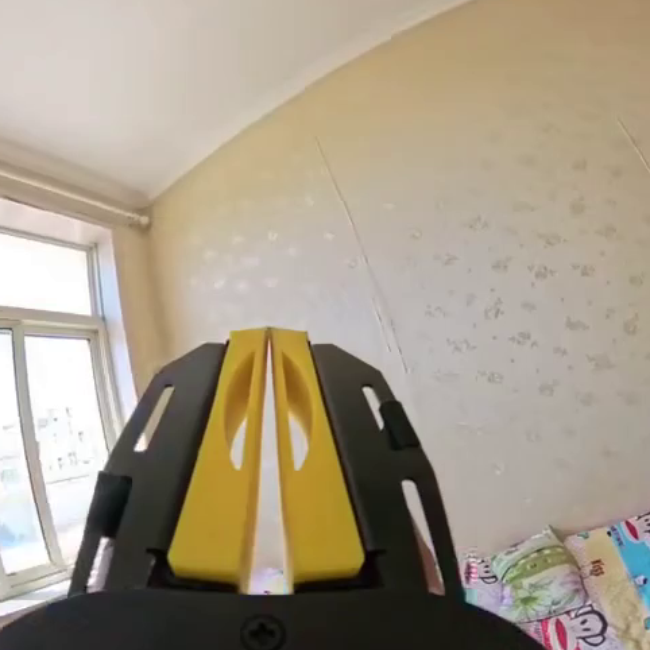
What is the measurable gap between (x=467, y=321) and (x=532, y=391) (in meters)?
0.427

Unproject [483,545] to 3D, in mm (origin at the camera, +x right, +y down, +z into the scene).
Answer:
(787, 1016, 1540)

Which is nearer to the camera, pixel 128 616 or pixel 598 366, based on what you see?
pixel 128 616

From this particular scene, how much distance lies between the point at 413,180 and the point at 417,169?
6.0 cm

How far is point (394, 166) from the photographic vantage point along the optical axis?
1.842 metres

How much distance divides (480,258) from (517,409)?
0.687m

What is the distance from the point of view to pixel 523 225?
1.574 m

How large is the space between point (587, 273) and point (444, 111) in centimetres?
102.5

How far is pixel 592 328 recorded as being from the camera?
4.734ft

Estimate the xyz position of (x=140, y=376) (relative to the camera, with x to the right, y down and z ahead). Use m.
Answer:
(-1.165, 0.327, 2.187)

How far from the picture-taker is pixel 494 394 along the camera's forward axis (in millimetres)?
1609

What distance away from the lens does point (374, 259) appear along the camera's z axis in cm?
187.2

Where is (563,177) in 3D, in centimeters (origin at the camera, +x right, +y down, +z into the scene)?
(109.8, -66.4, 148.5)

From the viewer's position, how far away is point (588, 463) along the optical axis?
1.405 meters

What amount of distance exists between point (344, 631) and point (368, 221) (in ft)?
6.394

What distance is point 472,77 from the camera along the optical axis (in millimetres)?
1652

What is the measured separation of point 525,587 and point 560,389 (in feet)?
2.736

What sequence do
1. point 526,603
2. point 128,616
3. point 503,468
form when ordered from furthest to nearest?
point 503,468 > point 526,603 > point 128,616

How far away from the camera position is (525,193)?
1.566 meters

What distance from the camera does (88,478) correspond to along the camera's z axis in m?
1.789

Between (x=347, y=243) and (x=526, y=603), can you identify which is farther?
(x=347, y=243)

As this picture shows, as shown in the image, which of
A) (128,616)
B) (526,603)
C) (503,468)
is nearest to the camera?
(128,616)
